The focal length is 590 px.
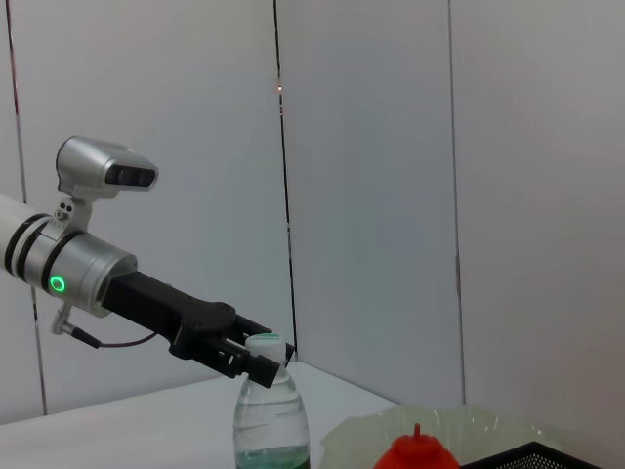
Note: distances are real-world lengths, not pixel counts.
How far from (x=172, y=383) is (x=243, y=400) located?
517mm

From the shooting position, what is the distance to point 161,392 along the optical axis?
91.6 centimetres

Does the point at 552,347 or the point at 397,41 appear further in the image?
the point at 397,41

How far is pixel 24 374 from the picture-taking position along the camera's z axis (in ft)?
2.786

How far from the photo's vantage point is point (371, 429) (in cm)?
60.8

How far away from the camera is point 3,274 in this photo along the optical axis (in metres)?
0.830

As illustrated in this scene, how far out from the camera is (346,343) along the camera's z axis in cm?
91.0

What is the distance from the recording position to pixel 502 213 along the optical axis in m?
0.621

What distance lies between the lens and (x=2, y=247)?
0.477m

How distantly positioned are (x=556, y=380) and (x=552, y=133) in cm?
24.1

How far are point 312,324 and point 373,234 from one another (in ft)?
0.810

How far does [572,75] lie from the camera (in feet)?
1.758

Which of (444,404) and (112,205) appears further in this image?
(112,205)

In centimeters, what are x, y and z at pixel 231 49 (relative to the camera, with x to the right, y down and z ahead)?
(-14.1, -30.2, 96.3)

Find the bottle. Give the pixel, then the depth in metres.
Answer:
[270, 415], 0.462 metres

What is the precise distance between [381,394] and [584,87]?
1.636 feet

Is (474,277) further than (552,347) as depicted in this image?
Yes

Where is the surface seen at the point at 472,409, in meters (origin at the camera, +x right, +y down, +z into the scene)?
(0.161, 0.183, 0.627)
